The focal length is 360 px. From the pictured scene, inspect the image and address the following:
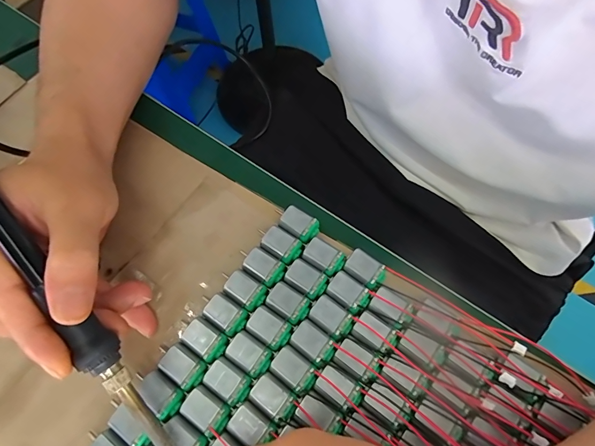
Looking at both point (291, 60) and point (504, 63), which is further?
point (291, 60)

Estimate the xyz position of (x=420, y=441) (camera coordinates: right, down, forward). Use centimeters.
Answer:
(6.7, 12.0, 19.8)

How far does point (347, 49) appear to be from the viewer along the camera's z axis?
280mm

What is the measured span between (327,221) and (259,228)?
0.050 metres

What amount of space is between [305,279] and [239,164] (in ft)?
0.363

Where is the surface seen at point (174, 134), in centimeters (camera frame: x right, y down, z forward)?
(-10.3, -7.4, 30.2)

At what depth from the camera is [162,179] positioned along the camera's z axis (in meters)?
0.281

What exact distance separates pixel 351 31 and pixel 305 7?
69.1 centimetres

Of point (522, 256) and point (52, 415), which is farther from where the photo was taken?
point (522, 256)

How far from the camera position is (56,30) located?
0.855ft

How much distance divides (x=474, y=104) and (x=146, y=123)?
0.842 feet

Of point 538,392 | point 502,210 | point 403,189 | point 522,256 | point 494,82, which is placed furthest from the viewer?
point 403,189

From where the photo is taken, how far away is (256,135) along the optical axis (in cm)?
45.4

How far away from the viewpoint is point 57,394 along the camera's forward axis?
22.3 cm

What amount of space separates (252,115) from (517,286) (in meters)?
1.033

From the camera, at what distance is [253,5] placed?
3.067ft

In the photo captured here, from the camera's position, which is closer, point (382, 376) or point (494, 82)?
point (382, 376)

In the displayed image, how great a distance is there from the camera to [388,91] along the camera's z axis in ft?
0.948

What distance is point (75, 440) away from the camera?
0.214 metres

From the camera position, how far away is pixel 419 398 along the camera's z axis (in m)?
0.206

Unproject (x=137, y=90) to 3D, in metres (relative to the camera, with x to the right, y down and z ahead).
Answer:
(-0.131, -0.109, 0.296)

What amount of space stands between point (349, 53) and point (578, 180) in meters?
0.191

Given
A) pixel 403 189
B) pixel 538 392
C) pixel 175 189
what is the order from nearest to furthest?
pixel 538 392, pixel 175 189, pixel 403 189
